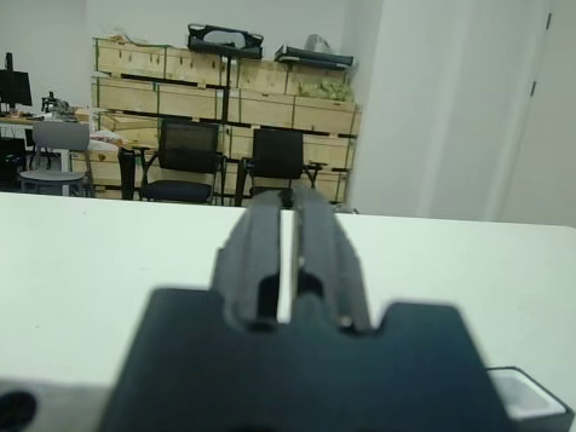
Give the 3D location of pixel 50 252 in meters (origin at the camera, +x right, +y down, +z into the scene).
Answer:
(-0.283, 0.043, 0.419)

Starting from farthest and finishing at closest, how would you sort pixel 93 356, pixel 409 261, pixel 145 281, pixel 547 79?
pixel 547 79
pixel 409 261
pixel 145 281
pixel 93 356

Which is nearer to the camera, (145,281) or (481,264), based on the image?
(145,281)

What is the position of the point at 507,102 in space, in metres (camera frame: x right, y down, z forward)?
(1.735, -0.899, 2.862)

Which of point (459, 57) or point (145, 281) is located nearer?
point (145, 281)

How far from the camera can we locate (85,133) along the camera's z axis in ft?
7.699

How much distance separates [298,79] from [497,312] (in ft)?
10.050

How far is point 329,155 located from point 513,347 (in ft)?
9.778

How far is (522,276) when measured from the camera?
50.4 cm

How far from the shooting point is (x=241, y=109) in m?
3.088

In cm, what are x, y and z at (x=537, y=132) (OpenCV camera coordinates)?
(175.8, -58.7, 253.8)

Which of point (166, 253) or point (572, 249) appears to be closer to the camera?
point (166, 253)

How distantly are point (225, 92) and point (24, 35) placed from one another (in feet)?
7.355

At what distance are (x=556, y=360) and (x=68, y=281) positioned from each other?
476 millimetres

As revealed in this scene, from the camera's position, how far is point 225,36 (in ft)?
9.999

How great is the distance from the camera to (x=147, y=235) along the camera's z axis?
0.501m

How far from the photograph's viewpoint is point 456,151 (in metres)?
2.965

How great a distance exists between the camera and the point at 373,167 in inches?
117.99

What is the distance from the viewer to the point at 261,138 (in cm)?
268.7

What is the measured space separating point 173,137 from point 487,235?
2.321 m

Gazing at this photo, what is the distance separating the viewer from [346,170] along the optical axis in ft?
10.759

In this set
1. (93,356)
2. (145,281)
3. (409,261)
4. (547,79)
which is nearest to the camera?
(93,356)

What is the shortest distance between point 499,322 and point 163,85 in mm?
3151
